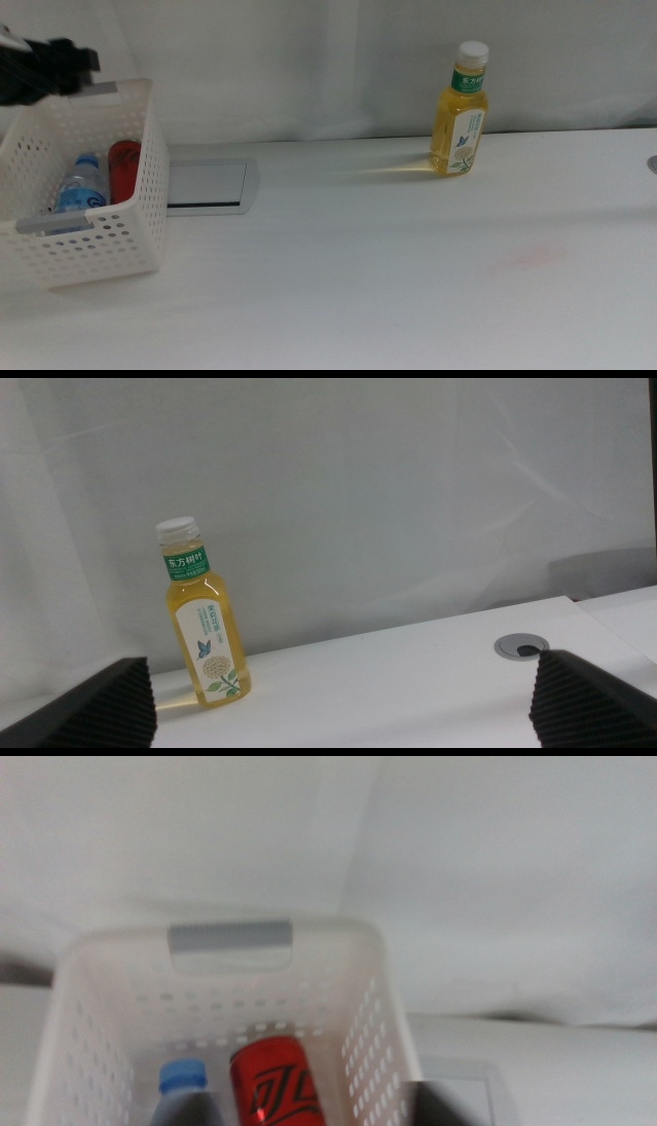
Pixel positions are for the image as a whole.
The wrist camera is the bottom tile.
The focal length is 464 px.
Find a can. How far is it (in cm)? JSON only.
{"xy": [274, 1084], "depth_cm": 31.3}
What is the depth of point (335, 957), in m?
0.285
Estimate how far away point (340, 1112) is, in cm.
33.2
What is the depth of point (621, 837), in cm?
22.4
